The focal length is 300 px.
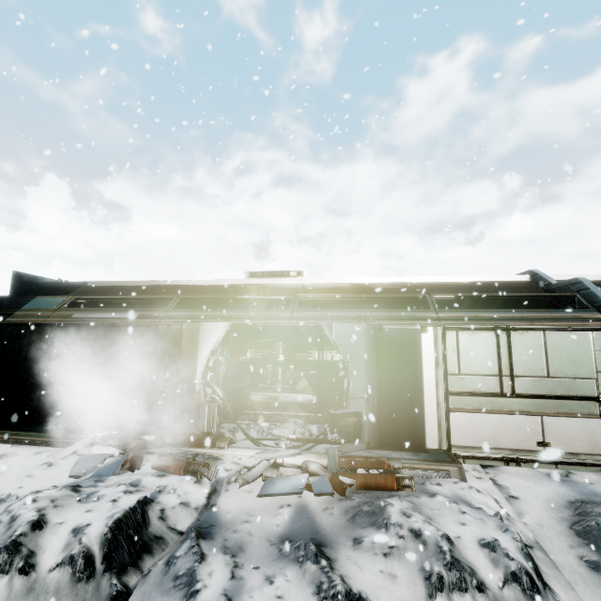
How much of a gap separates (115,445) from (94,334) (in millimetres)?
2964

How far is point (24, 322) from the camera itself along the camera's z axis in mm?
8359

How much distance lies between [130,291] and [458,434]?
1092cm

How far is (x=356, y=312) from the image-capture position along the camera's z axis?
7715mm

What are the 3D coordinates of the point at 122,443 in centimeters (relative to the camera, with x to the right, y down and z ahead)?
(-399, 321, 674)

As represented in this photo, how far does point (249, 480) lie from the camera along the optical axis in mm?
5238

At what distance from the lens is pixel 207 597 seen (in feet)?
9.80

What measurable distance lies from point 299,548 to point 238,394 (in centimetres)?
1076

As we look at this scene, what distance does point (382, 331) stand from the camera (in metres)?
7.11

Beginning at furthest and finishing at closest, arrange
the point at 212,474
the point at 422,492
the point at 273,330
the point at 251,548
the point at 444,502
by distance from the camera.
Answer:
the point at 273,330, the point at 212,474, the point at 422,492, the point at 444,502, the point at 251,548

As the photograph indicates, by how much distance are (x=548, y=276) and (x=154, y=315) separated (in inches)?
453

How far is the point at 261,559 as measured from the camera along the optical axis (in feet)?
11.9

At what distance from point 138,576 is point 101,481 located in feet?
7.00

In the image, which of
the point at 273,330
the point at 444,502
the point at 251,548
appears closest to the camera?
the point at 251,548

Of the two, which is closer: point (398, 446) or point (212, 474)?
point (212, 474)

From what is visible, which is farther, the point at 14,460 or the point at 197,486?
the point at 14,460

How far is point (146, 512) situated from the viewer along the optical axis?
428cm

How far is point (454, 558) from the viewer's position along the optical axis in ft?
10.8

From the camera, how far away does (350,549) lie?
364 centimetres

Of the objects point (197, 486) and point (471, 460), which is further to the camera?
point (471, 460)

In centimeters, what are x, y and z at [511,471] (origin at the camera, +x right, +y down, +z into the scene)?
(422, 343, 602)

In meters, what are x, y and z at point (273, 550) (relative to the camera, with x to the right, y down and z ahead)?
(-0.33, 3.13, 3.76)

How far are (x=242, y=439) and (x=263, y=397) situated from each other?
21.5ft
